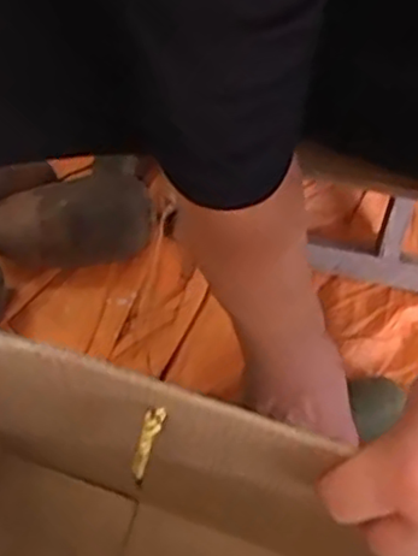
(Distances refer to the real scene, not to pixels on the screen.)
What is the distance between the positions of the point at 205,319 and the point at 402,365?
0.18 m

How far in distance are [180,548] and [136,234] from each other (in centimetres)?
27.5

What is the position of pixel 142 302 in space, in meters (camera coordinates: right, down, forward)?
(-0.063, 0.022, 0.699)

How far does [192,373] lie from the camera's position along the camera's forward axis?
67.5 centimetres

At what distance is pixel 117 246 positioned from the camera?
672 mm

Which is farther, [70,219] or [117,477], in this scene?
[70,219]

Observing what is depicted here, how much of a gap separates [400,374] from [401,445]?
0.42m

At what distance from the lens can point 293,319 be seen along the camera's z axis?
482 millimetres

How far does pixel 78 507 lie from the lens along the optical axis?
52.2cm

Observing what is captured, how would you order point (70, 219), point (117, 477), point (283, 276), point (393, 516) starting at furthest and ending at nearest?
1. point (70, 219)
2. point (117, 477)
3. point (283, 276)
4. point (393, 516)

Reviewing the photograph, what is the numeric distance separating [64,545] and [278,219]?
0.28 meters

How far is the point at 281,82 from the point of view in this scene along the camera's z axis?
0.31 m

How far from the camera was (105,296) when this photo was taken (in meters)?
0.70

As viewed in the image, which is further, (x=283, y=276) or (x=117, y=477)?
(x=117, y=477)

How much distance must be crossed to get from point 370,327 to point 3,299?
333 millimetres

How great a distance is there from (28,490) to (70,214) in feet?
0.80

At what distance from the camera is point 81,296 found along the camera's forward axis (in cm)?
69.6

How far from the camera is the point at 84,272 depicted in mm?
705

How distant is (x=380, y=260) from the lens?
71.3cm

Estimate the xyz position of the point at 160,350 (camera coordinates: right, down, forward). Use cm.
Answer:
(-4.5, 6.5, 68.3)

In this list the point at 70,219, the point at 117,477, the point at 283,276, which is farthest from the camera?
the point at 70,219

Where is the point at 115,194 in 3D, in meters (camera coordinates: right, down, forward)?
(-0.084, -0.075, 0.654)
